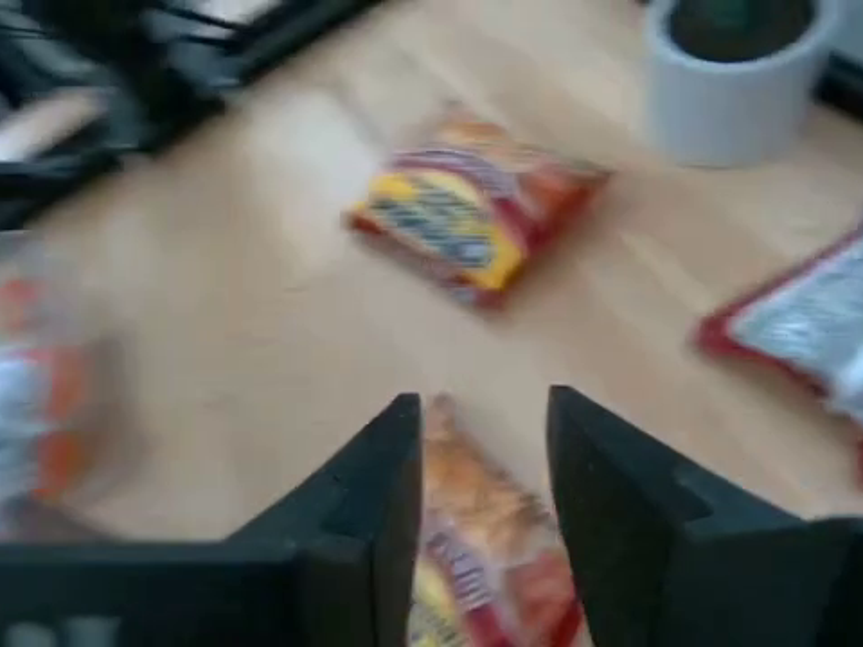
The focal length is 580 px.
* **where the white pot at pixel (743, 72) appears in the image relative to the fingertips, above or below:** Above.
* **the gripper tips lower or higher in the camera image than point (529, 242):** Lower.
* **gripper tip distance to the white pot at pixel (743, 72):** 29 centimetres.
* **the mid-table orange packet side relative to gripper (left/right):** Right.
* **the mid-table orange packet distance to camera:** 27 centimetres.
